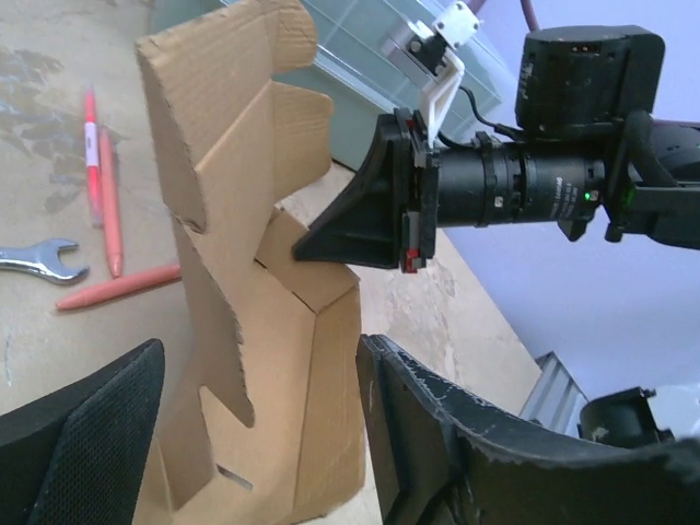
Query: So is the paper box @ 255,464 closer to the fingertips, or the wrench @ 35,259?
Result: the paper box
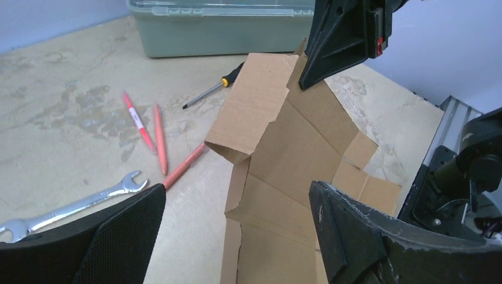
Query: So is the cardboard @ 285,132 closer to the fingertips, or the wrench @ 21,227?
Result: the cardboard
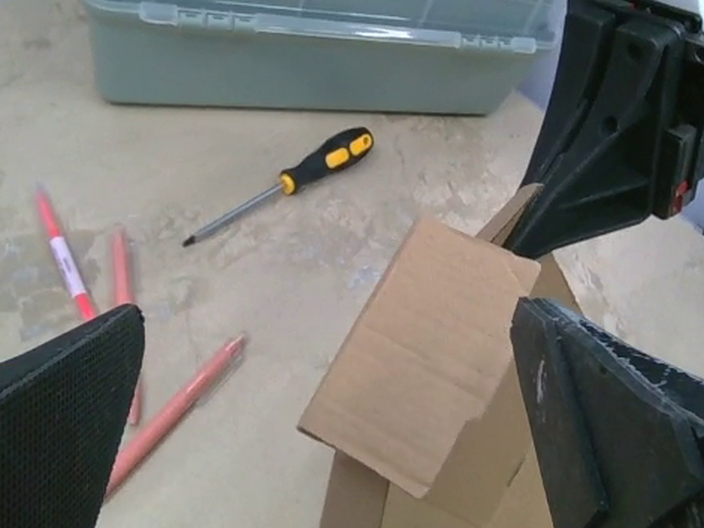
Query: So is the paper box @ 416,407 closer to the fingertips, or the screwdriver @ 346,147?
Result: the paper box
